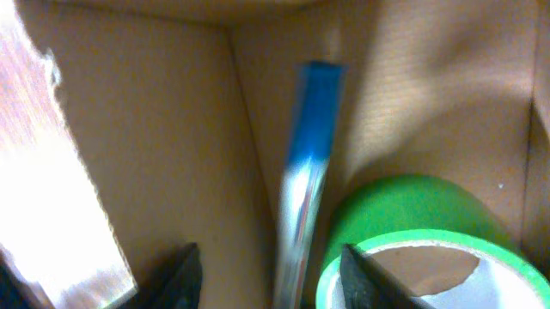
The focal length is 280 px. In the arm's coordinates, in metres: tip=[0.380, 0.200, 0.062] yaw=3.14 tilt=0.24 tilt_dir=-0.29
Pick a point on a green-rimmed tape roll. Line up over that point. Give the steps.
Green-rimmed tape roll: pixel (409, 210)
Going straight down, the gripper lands at: (302, 170)
Offset right in the picture ≈ 0.052 m
Offset up in the picture ≈ -0.001 m
Picture right, in the arm's axes = (cos(yaw), sin(yaw)) = (cos(3.14), sin(3.14)) = (-1.000, 0.002)
Picture up, in the arm's axes = (-sin(yaw), cos(yaw)) = (-0.002, -1.000)
Move = offset right × picture right + offset up × picture up = 0.052 × (-1.000, 0.002) + (-0.001) × (-0.002, -1.000) = (-0.052, 0.001) m
New position = tip + move = (0.380, 0.200) + (-0.052, 0.001) = (0.328, 0.201) m
Length of the move = √((-0.052)² + 0.001²) = 0.052 m
Already lined up (within 0.02 m)? 0.052 ≥ 0.02, so no
